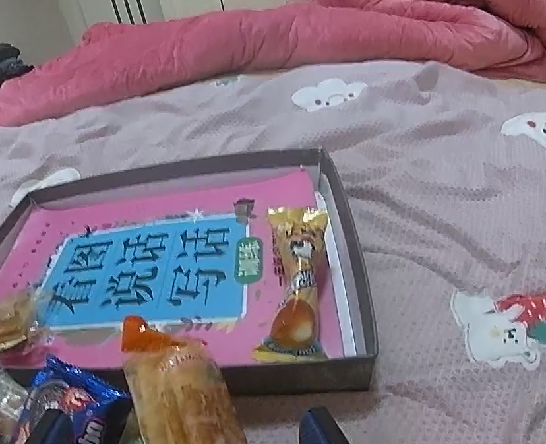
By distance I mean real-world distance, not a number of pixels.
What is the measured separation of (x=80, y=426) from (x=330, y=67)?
21.75 inches

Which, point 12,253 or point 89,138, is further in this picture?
point 89,138

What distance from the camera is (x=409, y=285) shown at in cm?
25.6

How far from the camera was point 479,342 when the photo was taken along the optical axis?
0.21 meters

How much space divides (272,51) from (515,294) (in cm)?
64.4

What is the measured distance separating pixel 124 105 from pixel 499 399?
57.2cm

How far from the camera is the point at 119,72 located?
27.97 inches

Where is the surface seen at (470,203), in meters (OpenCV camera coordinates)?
(0.163, -0.022, 0.306)

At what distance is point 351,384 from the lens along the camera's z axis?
0.19 meters

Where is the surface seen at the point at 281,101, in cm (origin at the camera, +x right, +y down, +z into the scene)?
(1.5, -15.5, 51.0)

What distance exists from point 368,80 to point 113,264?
0.41 meters

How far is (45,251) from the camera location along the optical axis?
12.83 inches

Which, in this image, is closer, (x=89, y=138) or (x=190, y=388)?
(x=190, y=388)

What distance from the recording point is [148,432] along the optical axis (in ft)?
0.43

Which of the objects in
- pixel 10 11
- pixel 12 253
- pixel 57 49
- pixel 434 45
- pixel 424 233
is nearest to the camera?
pixel 424 233

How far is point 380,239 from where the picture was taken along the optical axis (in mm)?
294

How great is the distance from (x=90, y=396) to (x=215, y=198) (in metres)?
0.23

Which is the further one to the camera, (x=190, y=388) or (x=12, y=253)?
(x=12, y=253)

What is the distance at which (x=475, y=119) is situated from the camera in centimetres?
43.9

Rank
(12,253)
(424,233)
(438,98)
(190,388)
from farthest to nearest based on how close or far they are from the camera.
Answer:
1. (438,98)
2. (12,253)
3. (424,233)
4. (190,388)

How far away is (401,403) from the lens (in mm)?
182

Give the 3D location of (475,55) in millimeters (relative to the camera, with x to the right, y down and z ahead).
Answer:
(425, -357, 709)

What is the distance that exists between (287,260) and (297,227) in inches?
1.10
